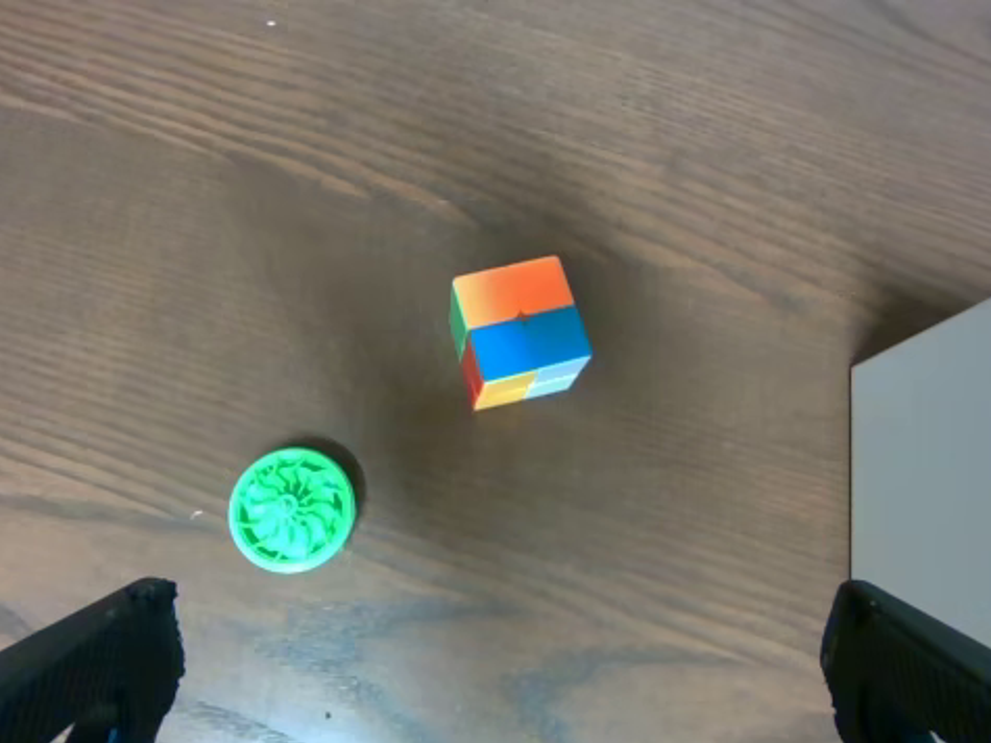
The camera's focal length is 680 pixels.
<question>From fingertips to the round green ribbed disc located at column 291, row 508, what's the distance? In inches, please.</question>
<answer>8.1 inches</answer>
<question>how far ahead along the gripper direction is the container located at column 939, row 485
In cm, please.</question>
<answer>15.9 centimeters</answer>
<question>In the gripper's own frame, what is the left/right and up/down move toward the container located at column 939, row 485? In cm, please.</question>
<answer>right 18.4 centimeters / down 9.0 centimeters</answer>
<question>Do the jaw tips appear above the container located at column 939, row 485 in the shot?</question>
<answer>no</answer>
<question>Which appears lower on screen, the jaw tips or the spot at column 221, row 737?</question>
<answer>the spot at column 221, row 737</answer>
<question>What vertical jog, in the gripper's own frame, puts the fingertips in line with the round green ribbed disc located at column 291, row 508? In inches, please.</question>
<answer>down 4.0 inches</answer>
